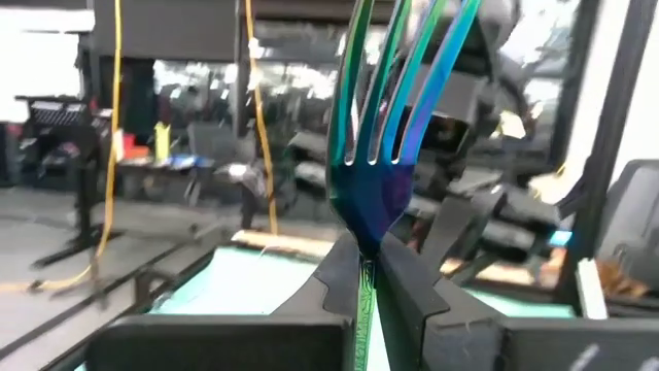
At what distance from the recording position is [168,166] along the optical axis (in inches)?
82.78

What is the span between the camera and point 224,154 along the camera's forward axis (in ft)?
8.04

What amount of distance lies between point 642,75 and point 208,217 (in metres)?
3.35

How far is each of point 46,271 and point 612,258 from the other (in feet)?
10.43

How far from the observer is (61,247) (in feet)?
8.66

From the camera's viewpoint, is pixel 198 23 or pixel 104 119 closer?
pixel 104 119

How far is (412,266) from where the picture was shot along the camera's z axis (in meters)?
0.08

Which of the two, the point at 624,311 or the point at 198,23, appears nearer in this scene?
the point at 624,311

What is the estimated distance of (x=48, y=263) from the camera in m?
2.39

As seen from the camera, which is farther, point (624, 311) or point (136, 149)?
point (136, 149)

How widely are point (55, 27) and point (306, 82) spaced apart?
2.44 meters

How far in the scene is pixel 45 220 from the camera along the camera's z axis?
3.20 m

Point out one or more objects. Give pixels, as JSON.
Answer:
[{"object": "iridescent blue-teal fork", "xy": [386, 134]}]

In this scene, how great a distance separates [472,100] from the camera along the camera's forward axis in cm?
21.1

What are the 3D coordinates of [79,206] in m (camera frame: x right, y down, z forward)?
(-1.958, 0.137, 2.554)

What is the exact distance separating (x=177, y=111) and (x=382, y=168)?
3832 mm

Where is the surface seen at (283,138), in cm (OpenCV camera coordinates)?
(-52.1, -53.4, 354.9)

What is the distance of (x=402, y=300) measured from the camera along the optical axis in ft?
0.23
